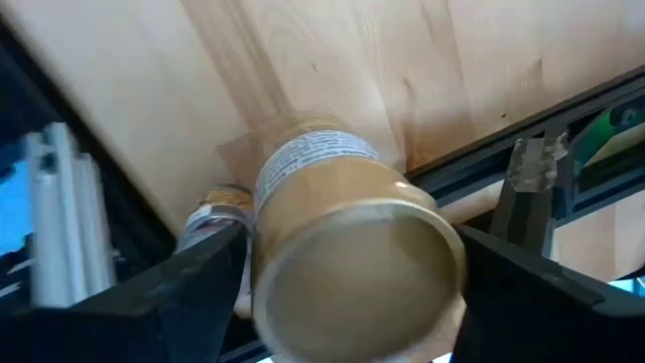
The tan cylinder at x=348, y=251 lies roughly 1.2 in from the fingertips.
